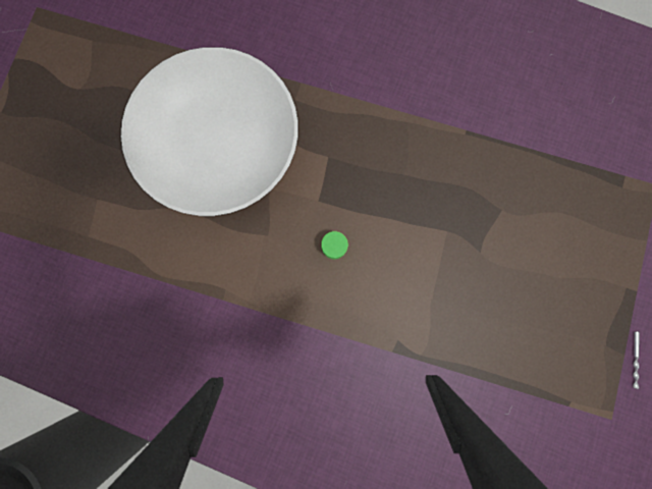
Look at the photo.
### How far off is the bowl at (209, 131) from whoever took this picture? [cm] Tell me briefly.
The bowl at (209, 131) sits about 36.8 centimetres away.

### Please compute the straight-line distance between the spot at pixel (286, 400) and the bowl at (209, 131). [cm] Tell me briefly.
Just about 27.8 centimetres.

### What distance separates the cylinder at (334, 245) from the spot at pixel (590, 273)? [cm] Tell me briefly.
Approximately 25.7 centimetres.

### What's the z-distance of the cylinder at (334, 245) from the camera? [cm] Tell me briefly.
33.8 centimetres, roughly.

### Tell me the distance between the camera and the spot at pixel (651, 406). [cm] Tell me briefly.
34.3 centimetres.

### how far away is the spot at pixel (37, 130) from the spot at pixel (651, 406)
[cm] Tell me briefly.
It comes to 66.7 centimetres.

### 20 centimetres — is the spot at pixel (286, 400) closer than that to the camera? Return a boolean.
false

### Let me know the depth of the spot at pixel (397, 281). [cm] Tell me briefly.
Looks like 35.5 centimetres.

